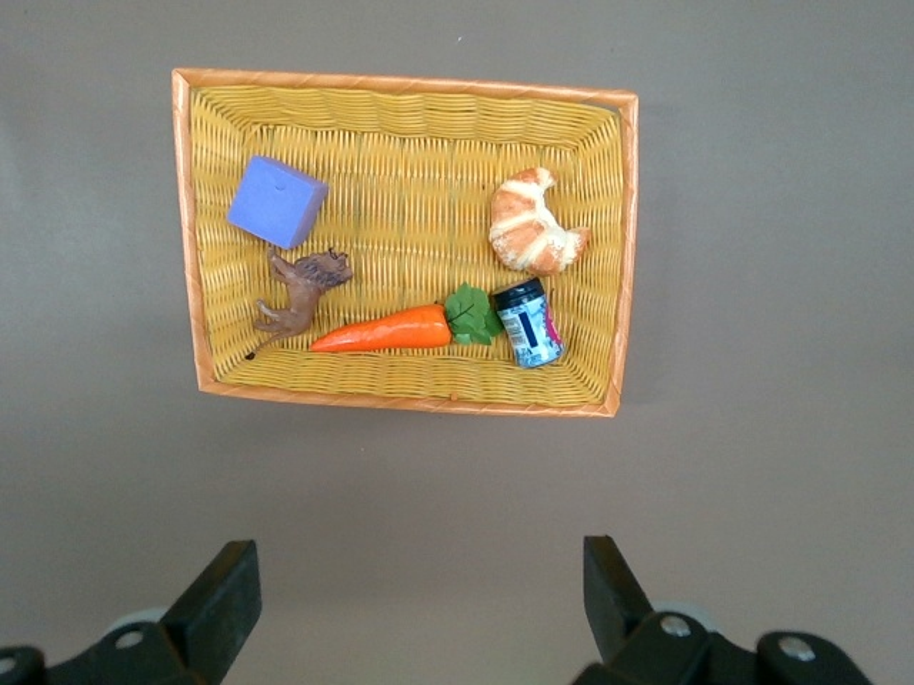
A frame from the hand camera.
The distance separating the purple cube near (277,200) and the yellow basket near (414,153) is roughly 138 mm.
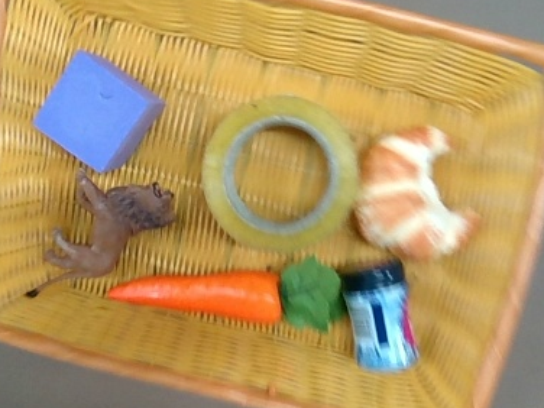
The distance separating the tape near (278,112) and the purple cube near (97,112) is roughly 124 mm.
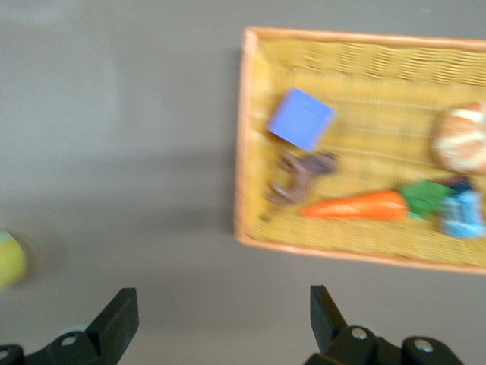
The distance separating the yellow basket near (389,85) and the purple cube near (301,121) is roughly 151 mm.
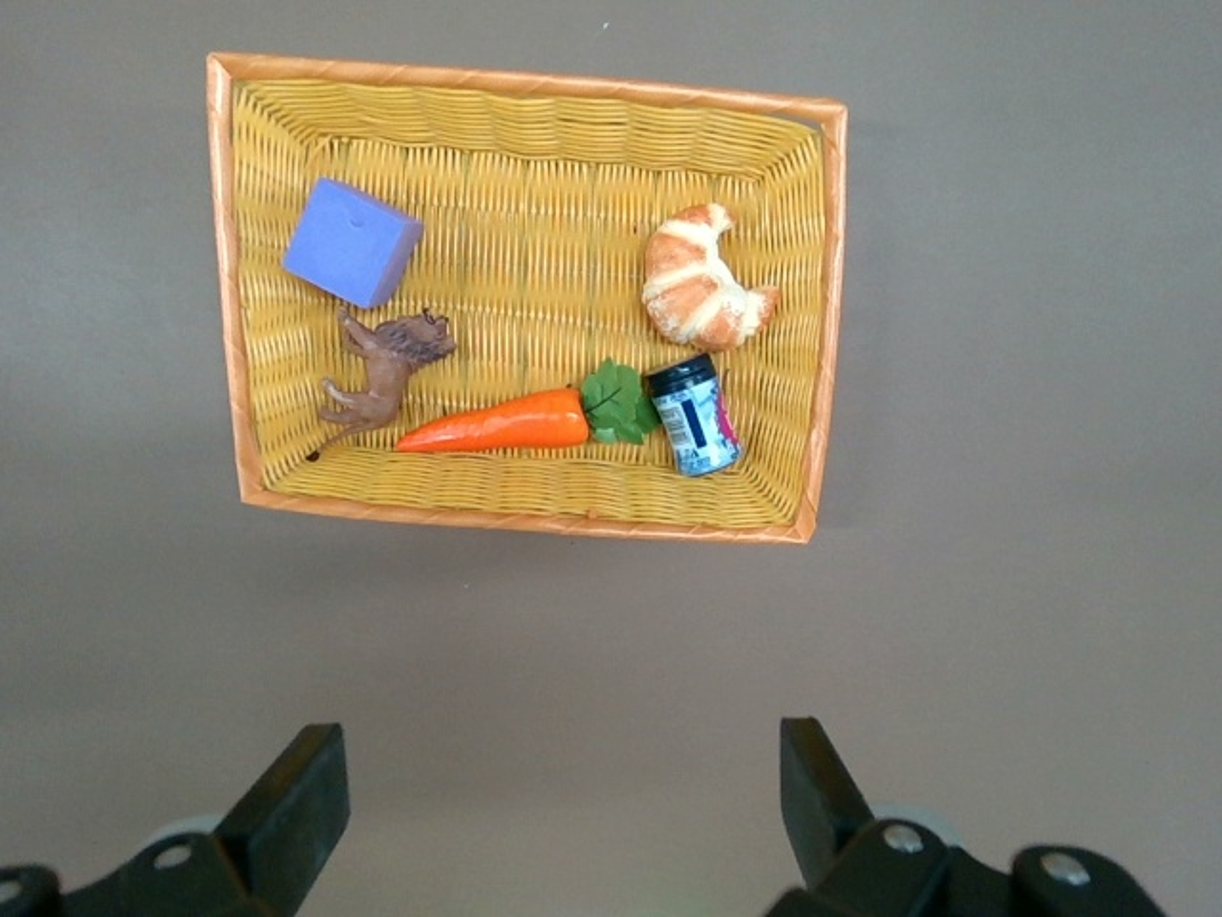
The distance separating the yellow basket near (541,180) and the purple cube near (354,243) is roughly 138 mm.
